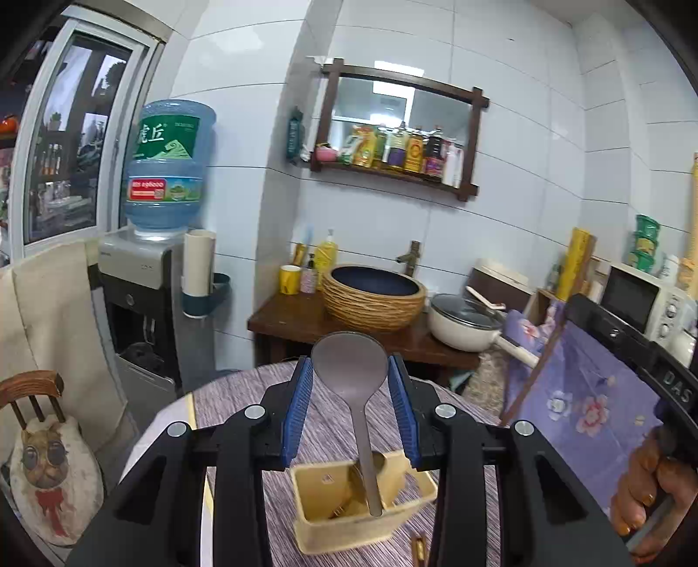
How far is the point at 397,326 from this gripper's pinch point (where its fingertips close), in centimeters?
75.8

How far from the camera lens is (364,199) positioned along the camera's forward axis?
1.123m

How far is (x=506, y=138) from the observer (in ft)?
3.163

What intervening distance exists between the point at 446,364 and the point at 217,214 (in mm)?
902

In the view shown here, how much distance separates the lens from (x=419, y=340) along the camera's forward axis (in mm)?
884

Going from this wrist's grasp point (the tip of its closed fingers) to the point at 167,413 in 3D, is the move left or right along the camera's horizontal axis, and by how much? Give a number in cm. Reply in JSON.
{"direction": "left", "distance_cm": 34.4}

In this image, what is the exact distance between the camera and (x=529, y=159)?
0.982 metres

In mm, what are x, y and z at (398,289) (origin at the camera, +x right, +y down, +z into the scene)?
(196, -15, 1058)

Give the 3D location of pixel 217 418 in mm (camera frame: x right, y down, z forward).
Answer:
(-249, 234, 418)

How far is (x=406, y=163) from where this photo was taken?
986 mm

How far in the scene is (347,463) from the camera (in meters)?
0.242

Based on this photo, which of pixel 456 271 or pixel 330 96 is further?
pixel 456 271

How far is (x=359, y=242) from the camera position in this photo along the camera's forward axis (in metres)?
1.182

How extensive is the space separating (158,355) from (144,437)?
1.416 ft

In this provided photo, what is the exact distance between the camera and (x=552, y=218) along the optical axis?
106.0 centimetres

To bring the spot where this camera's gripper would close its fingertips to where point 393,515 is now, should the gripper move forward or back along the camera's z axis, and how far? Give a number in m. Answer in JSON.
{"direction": "forward", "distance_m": 0.072}

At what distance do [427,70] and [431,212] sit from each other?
0.718 metres

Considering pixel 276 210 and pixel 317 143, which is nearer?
pixel 276 210

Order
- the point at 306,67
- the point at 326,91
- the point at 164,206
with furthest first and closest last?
the point at 326,91 → the point at 306,67 → the point at 164,206

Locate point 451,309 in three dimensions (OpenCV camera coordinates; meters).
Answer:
(0.343, 0.055, 0.858)

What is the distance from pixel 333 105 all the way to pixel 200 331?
1.061 meters

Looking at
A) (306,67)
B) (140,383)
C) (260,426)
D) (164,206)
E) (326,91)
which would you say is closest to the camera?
(260,426)

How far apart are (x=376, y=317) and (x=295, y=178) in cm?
67.0

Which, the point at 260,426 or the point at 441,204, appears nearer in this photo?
the point at 260,426

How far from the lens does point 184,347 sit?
0.711 m

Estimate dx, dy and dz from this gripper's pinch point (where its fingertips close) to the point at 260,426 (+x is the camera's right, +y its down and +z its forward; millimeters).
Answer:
(-27, 7, -58)

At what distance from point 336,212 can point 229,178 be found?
0.521 meters
